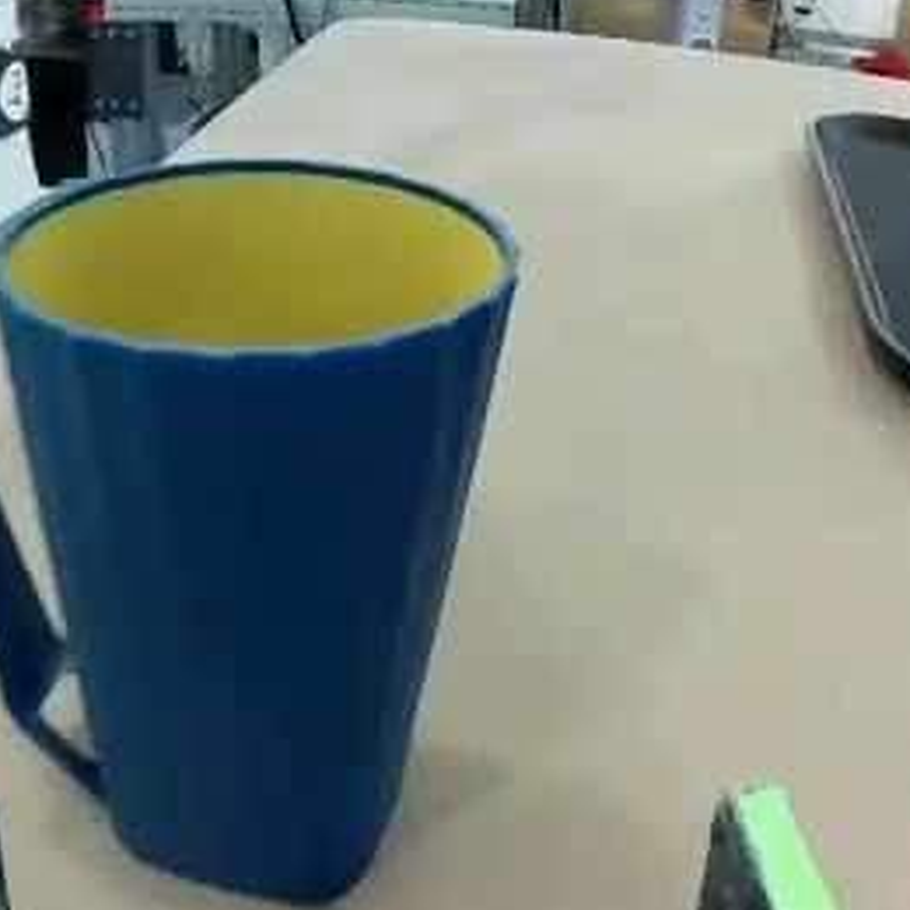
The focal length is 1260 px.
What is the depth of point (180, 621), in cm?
18.3
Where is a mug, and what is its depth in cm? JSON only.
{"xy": [246, 523], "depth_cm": 17.0}
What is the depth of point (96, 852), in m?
0.234
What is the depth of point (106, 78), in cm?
178.5
